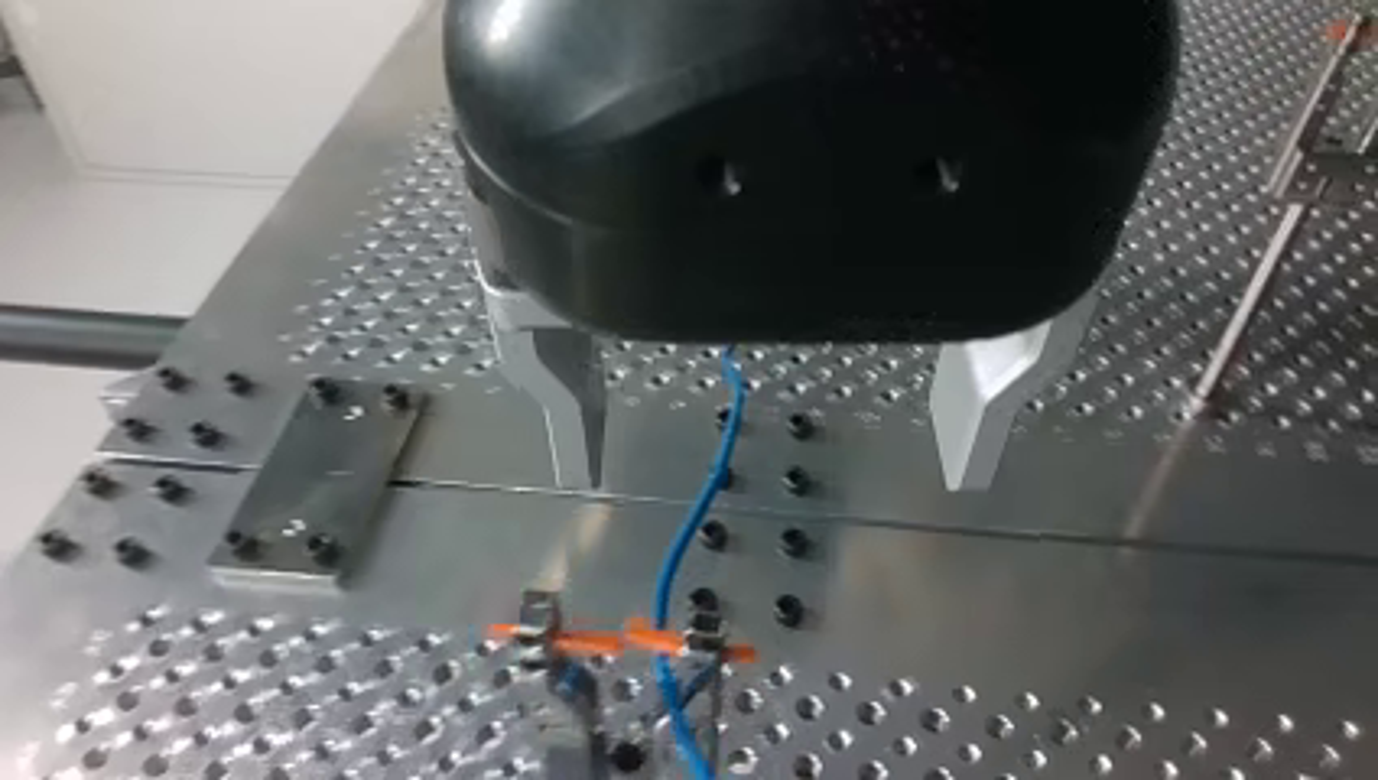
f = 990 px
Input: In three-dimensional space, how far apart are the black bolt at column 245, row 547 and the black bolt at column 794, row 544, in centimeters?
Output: Around 19.9 cm
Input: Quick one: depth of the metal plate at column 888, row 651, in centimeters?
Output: Around 33.5 cm
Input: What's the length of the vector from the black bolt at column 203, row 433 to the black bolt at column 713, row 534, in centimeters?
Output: Around 21.2 cm
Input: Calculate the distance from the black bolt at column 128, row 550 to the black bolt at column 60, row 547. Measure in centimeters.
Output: Around 2.7 cm
